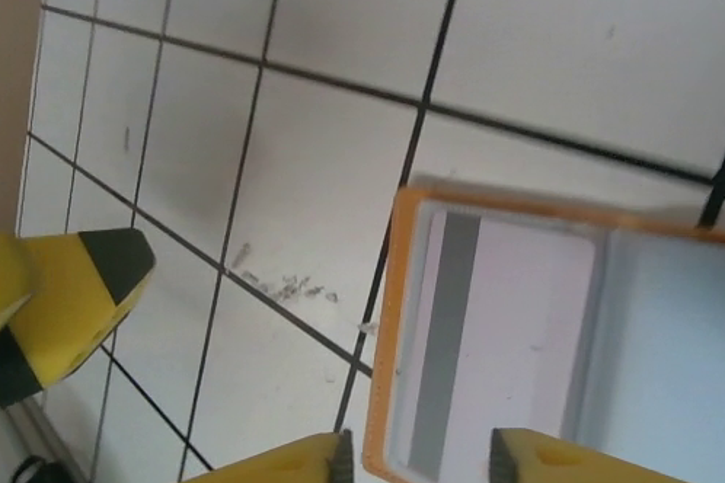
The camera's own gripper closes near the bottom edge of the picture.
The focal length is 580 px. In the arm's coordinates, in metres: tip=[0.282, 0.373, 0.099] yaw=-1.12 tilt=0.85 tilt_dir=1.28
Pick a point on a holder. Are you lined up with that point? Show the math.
Holder: pixel (642, 330)
Where the gripper would land if lowered straight down: (603, 394)
Error right in the image ≈ 0.011 m
Error up in the image ≈ 0.017 m
Image right, in the arm's axes = (cos(yaw), sin(yaw)) = (cos(-1.12), sin(-1.12)) = (0.436, -0.900)
Image up, in the arm's axes = (-sin(yaw), cos(yaw)) = (0.900, 0.436)
Move = error right × image right + error up × image up = 0.011 × (0.436, -0.900) + 0.017 × (0.900, 0.436) = (0.020, -0.002) m
Target = tip + move = (0.282, 0.373) + (0.020, -0.002) = (0.302, 0.371) m
Length of the move = √(0.020² + (-0.002)²) = 0.02010 m
Lined up (within 0.02 m)? 0.02010 ≥ 0.02, so no
